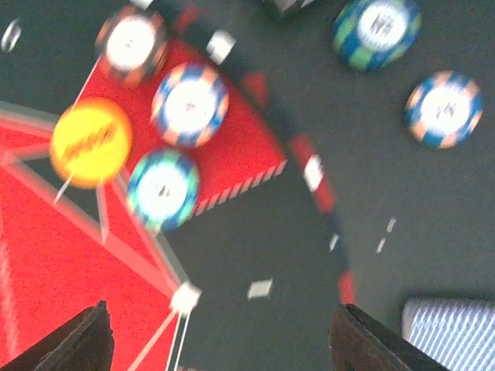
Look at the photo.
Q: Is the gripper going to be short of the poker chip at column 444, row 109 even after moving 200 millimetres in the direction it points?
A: no
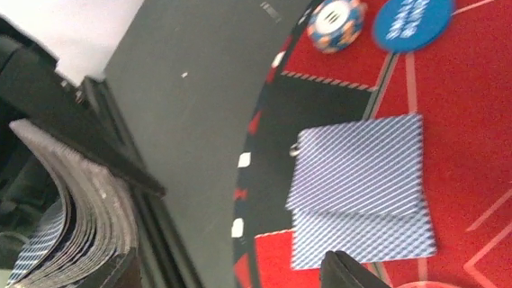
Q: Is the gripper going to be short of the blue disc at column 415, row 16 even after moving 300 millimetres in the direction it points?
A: no
